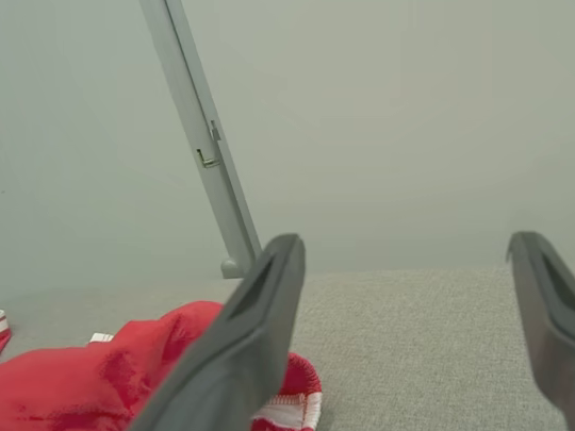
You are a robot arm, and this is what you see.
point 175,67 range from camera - 840 mm
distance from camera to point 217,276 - 969 mm
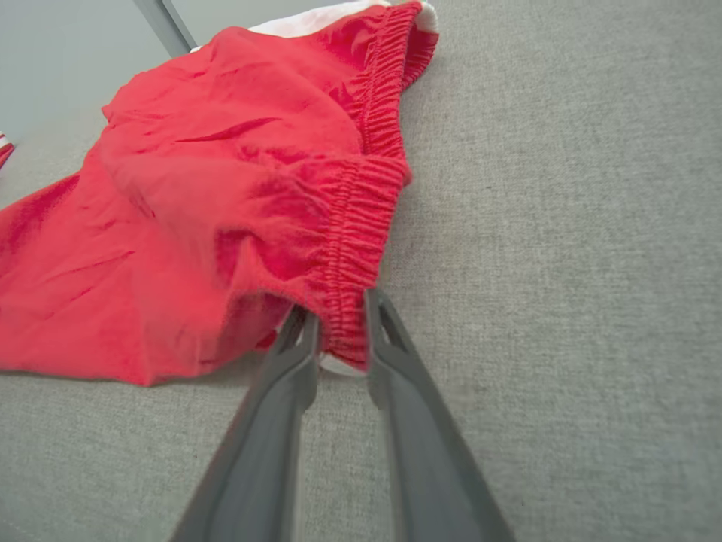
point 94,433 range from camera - 139 mm
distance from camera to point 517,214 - 129 mm
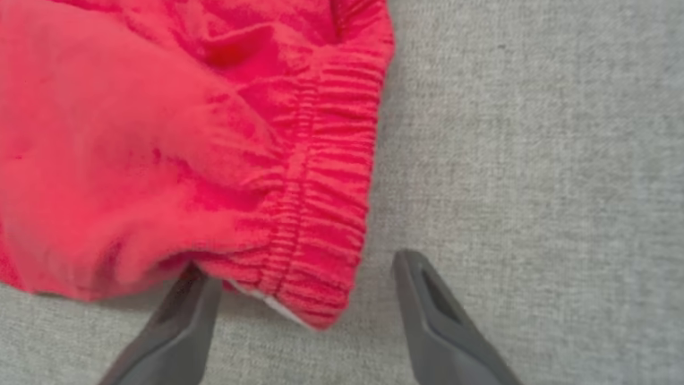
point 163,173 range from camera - 106 mm
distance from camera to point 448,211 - 107 mm
